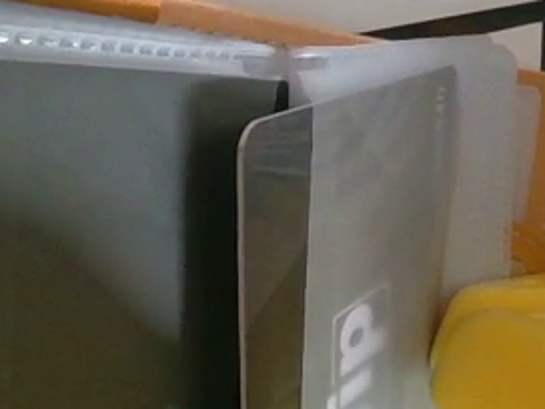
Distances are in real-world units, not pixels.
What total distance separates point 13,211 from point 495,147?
0.287ft

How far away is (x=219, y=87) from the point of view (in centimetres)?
8.5

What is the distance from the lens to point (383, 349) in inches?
4.44

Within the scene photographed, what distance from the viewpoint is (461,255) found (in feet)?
0.427

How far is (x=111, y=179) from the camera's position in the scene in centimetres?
7.5

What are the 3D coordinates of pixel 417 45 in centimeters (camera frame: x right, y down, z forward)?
(2.1, -2.3, 11.3)

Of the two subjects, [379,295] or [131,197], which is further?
[379,295]

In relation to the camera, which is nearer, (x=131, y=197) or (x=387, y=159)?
(x=131, y=197)

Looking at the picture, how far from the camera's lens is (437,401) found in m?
0.121

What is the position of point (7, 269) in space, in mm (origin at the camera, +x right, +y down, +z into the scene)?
(-23, 6, 69)

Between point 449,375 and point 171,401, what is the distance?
0.050 meters

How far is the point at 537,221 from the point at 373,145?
6.5cm

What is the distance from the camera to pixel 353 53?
0.101m

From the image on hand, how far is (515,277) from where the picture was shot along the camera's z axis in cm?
14.7

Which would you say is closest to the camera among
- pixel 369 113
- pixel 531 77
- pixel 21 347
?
pixel 21 347

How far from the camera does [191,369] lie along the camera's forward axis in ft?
0.285

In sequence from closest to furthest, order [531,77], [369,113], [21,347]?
[21,347]
[369,113]
[531,77]

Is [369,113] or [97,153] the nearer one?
[97,153]

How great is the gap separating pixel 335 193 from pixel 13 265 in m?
0.042

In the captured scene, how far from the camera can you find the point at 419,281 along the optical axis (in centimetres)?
12.0

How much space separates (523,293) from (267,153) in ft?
0.199

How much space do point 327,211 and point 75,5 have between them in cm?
3.8

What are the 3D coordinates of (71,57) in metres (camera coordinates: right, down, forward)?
(-0.019, -0.014, 0.072)
